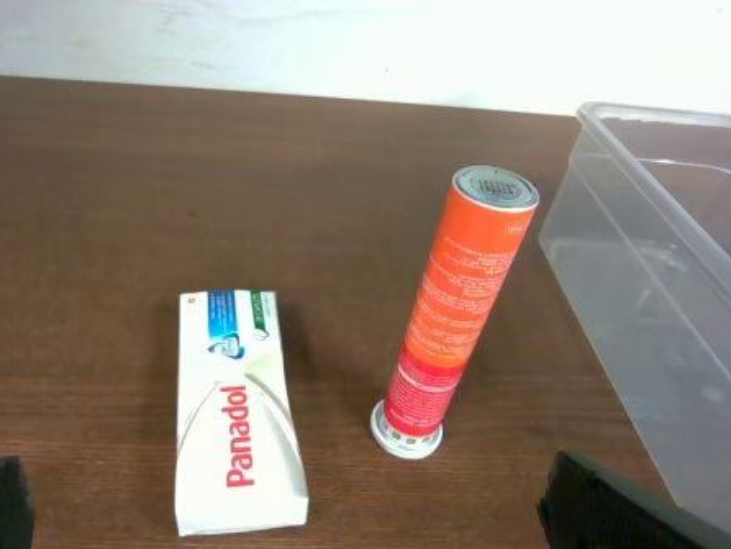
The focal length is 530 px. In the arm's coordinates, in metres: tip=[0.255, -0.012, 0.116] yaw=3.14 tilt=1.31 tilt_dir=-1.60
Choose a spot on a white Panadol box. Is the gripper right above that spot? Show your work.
White Panadol box: at (238, 464)
Where the gripper would land: below the picture
Gap right in the picture ≈ -0.011 m
Gap up in the picture ≈ 0.065 m
Picture right, in the arm's axes = (cos(yaw), sin(yaw)) = (cos(3.14), sin(3.14)) = (-1.000, 0.002)
Picture up, in the arm's axes = (-sin(yaw), cos(yaw)) = (-0.002, -1.000)
Move = gap right * picture right + gap up * picture up = -0.011 * (-1.000, 0.002) + 0.065 * (-0.002, -1.000) = (0.011, -0.065) m
Goal = tip + move = (0.255, -0.012) + (0.011, -0.065) = (0.266, -0.077) m
Length of the move = sqrt(0.011^2 + (-0.065)^2) = 0.066 m
Lined up (within 0.02 m)? 0.066 >= 0.02, so no
